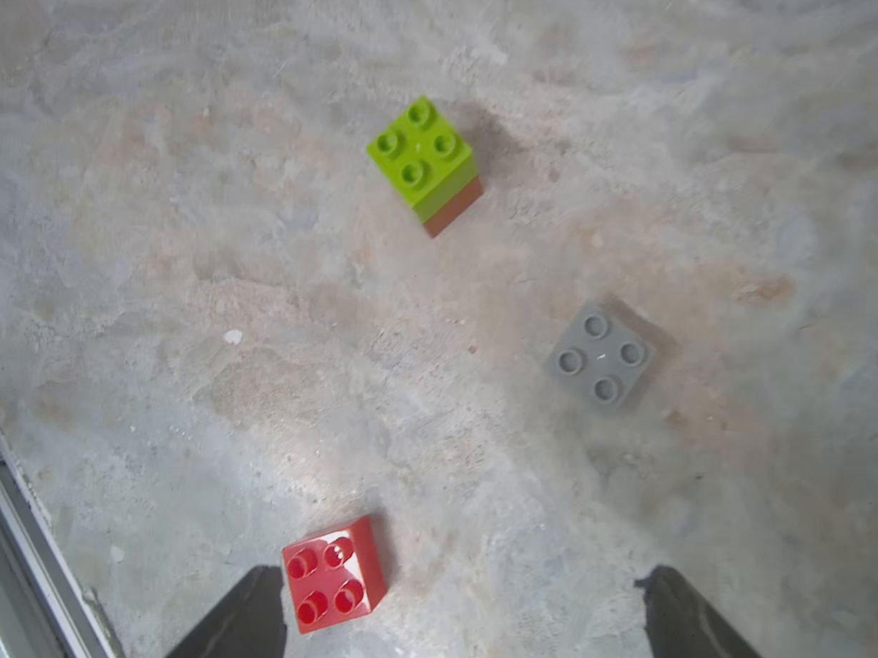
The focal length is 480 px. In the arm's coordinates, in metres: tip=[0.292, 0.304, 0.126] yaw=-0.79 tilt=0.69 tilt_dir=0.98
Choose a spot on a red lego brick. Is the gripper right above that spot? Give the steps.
Red lego brick: at (334, 575)
Where the gripper would land: (503, 500)
Offset right in the picture ≈ -0.066 m
Offset up in the picture ≈ -0.026 m
Picture right, in the arm's axes = (cos(yaw), sin(yaw)) = (cos(-0.79), sin(-0.79)) = (0.704, -0.710)
Picture up, in the arm's axes = (-sin(yaw), cos(yaw)) = (0.710, 0.704)
Move = offset right × picture right + offset up × picture up = -0.066 × (0.704, -0.710) + (-0.026) × (0.710, 0.704) = (-0.065, 0.029) m
Goal = tip + move = (0.292, 0.304) + (-0.065, 0.029) = (0.227, 0.333) m
Length of the move = √((-0.065)² + 0.029²) = 0.071 m
Lined up (within 0.02 m)? 0.071 ≥ 0.02, so no
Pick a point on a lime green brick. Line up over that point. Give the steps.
Lime green brick: at (425, 159)
Where the gripper would land: (503, 500)
Offset right in the picture ≈ -0.027 m
Offset up in the picture ≈ 0.126 m
Picture right, in the arm's axes = (cos(yaw), sin(yaw)) = (cos(-0.79), sin(-0.79)) = (0.704, -0.710)
Picture up, in the arm's axes = (-sin(yaw), cos(yaw)) = (0.710, 0.704)
Move = offset right × picture right + offset up × picture up = -0.027 × (0.704, -0.710) + 0.126 × (0.710, 0.704) = (0.070, 0.108) m
Goal = tip + move = (0.292, 0.304) + (0.070, 0.108) = (0.362, 0.412) m
Length of the move = √(0.070² + 0.108²) = 0.129 m
Already lined up (within 0.02 m)? 0.129 ≥ 0.02, so no
